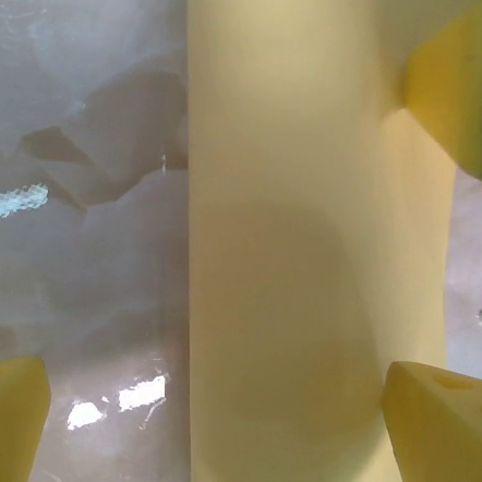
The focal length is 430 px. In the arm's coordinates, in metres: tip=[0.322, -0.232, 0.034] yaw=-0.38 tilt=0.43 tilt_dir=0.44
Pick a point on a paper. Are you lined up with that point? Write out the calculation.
Paper: pixel (308, 232)
Going straight down, the gripper lands at: (192, 342)
Gap right in the picture ≈ 0.031 m
Gap up in the picture ≈ 0.028 m
Picture right, in the arm's axes = (cos(yaw), sin(yaw)) = (cos(-0.38), sin(-0.38)) = (0.929, -0.371)
Picture up, in the arm's axes = (-sin(yaw), cos(yaw)) = (0.371, 0.929)
Move = gap right × picture right + gap up × picture up = 0.031 × (0.929, -0.371) + 0.028 × (0.371, 0.929) = (0.039, 0.015) m
New position = tip + move = (0.322, -0.232) + (0.039, 0.015) = (0.361, -0.217) m
Length of the move = √(0.039² + 0.015²) = 0.042 m
Lined up (within 0.02 m)? 0.042 ≥ 0.02, so no
